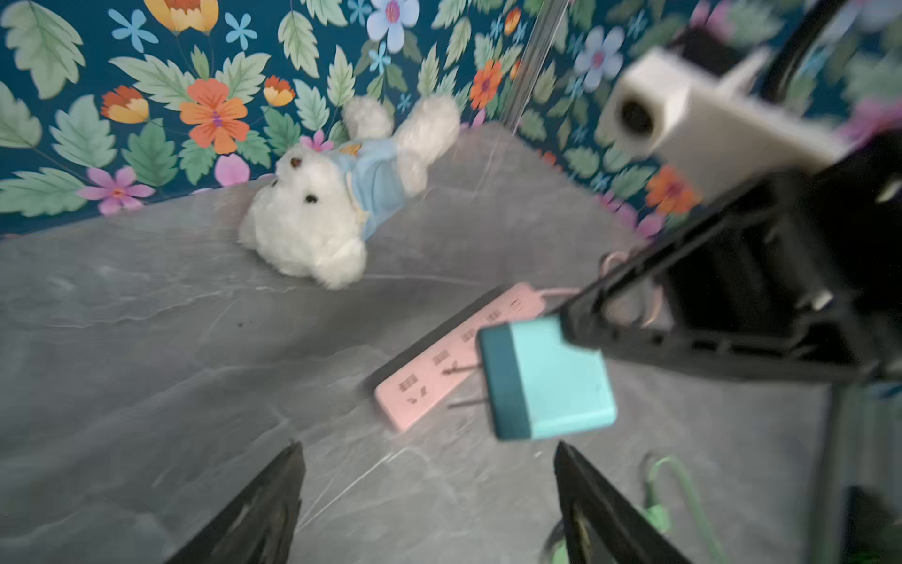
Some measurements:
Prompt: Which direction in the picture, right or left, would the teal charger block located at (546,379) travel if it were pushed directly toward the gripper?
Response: Left

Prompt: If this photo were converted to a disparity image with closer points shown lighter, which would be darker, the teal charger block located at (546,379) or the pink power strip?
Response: The pink power strip

